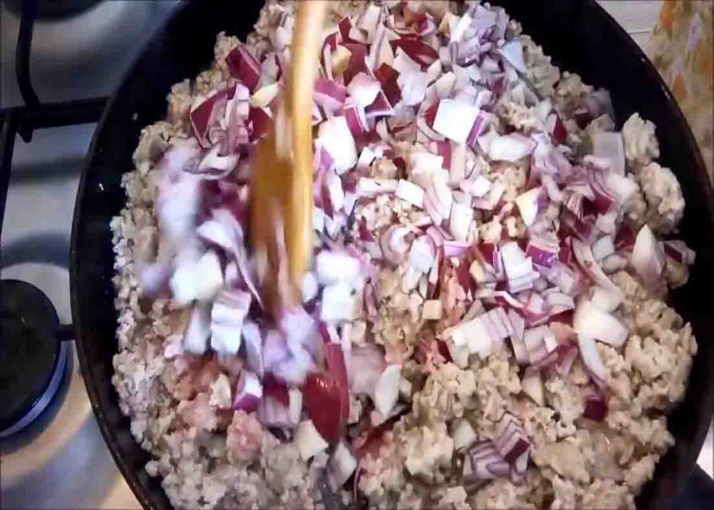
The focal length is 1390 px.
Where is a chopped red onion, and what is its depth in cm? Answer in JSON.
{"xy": [338, 375], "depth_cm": 59.5}
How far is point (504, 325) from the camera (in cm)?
60.2
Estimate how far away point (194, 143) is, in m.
0.65
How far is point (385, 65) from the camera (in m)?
0.65
